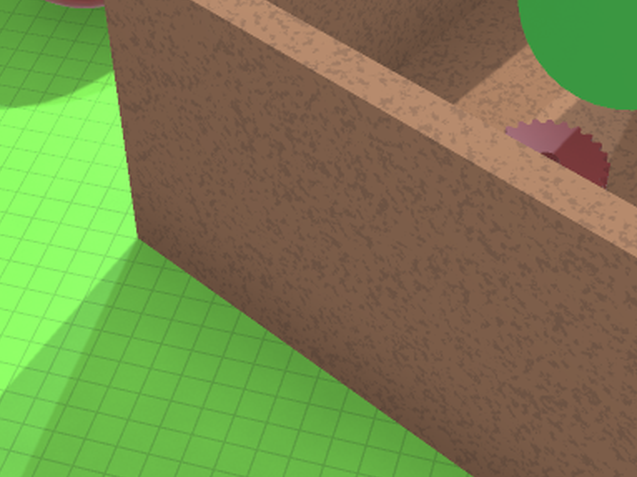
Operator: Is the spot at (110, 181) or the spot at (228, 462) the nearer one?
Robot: spot at (228, 462)
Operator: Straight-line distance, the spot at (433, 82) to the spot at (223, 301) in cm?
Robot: 12.5
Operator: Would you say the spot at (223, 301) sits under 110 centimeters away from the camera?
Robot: yep
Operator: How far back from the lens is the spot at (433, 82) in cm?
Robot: 54.5
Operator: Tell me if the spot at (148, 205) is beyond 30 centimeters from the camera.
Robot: yep
